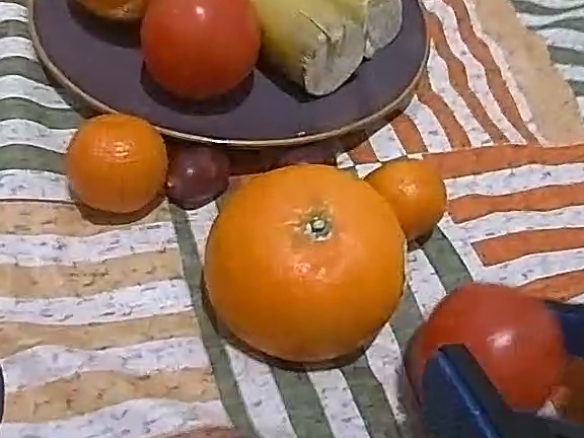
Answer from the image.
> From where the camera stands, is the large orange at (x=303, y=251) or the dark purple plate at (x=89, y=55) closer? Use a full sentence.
Of the large orange at (x=303, y=251) and the dark purple plate at (x=89, y=55), the one in front from the camera's view is the large orange.
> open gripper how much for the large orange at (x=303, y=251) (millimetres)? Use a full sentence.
The span of the large orange at (x=303, y=251) from edge to edge is 59 millimetres.
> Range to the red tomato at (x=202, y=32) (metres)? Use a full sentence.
Seen from the camera, the red tomato at (x=202, y=32) lies at a depth of 0.234 metres.
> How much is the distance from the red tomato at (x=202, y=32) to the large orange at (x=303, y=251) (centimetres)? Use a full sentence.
The distance separating the red tomato at (x=202, y=32) and the large orange at (x=303, y=251) is roughly 10.3 centimetres.
